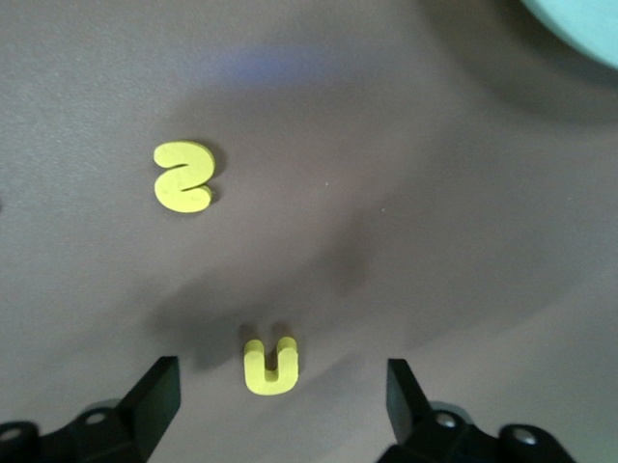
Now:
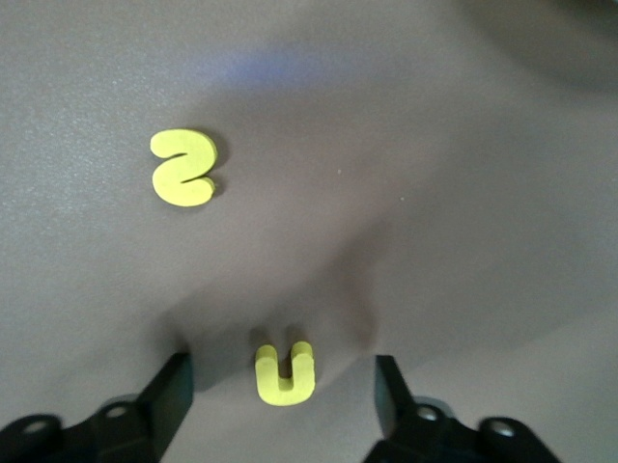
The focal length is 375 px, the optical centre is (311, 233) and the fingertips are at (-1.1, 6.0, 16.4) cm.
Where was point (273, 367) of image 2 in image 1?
[260, 360]
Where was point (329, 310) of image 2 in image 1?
[314, 308]
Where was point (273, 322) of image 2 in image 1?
[261, 319]
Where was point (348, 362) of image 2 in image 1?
[329, 354]
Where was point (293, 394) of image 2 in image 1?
[277, 384]
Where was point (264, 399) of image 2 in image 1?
[250, 389]
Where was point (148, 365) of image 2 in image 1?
[142, 356]
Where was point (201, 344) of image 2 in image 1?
[193, 338]
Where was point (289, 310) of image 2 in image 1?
[276, 307]
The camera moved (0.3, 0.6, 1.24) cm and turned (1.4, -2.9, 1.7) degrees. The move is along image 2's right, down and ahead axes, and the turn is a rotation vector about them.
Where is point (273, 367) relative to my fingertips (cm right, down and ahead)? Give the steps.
In image 1: (260, 360)
Lens distortion: small
Without the rotation = (260, 360) rotated by (-1.4, 2.9, -1.7) degrees = (283, 371)
Shift in x = 283 - 273 = 10 px
Pixels from centre = 283 - 311 = -28 px
Depth = (focal length · move right - pixels from centre · move ahead) / shift = (375 · 0.3 - (-28) · 1.24) / 10 = (112.5 - (-34.72)) / 10 = 147.22 / 10 = 14.7 cm
Right of the camera = (x - centre x) · depth / focal length = (273 - 311) · 14.7 / 375 = -1.5 cm
Down from the camera = (y - centre y) · depth / focal length = (367 - 233) · 14.7 / 375 = 5.3 cm
From the fingertips = (right, down, depth) - fingertips = (-1.5, 5.3, 14.7) - (-1.1, 6.0, 16.4) = (-0.4, -0.7, -1.7) cm
Between the fingers? yes
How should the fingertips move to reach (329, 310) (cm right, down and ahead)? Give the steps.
In image 1: (314, 308)
Lens distortion: small
Without the rotation = (314, 308) rotated by (-1.4, 2.9, -1.7) degrees = (335, 317)
Shift in y = 317 - 310 = 7 px, too small to triangulate
Depth by eye ≈ 14.8 cm
Right of the camera = (x - centre x) · depth / focal length = (329 - 311) · 14.8 / 375 = 0.7 cm
Down from the camera = (y - centre y) · depth / focal length = (310 - 233) · 14.8 / 375 = 3.0 cm
From the fingertips = (right, down, depth) - fingertips = (0.7, 3.0, 14.8) - (-1.1, 6.0, 16.4) = (1.8, -3.0, -1.6) cm
Between the fingers? no
